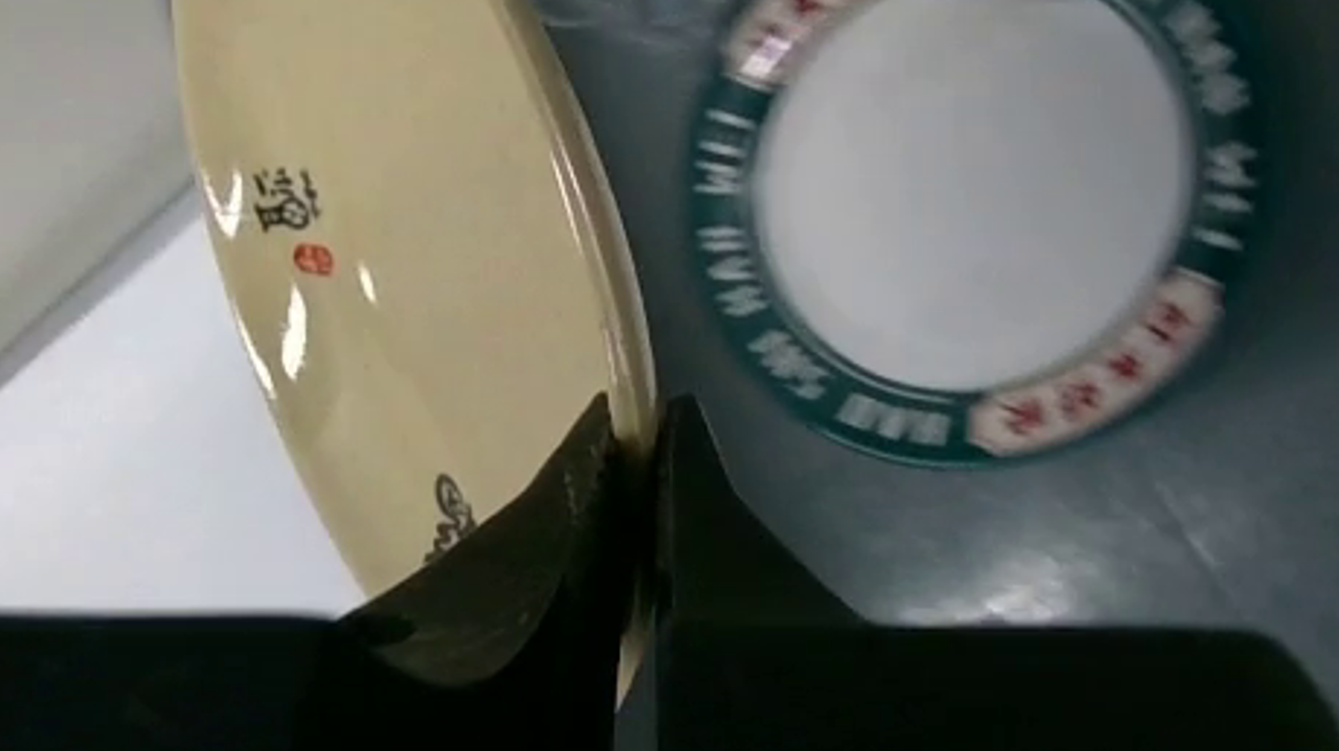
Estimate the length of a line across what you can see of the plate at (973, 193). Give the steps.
True size ≈ 19.2 cm
Edges: (692, 208), (1255, 141)
Apparent size = sqrt((1255 - 692)^2 + (208 - 141)^2) = 567 px
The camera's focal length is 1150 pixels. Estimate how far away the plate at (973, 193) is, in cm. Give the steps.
Distance from the camera = focal length * true size / apparent size = 1150 * 19.2 / 567 = 38.9 cm
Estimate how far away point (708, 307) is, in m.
0.423
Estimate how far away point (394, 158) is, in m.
0.196
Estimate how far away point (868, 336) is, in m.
0.401
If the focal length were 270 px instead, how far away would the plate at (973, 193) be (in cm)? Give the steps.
Distance from the camera = focal length * true size / apparent size = 270 * 19.2 / 567 = 9.1 cm
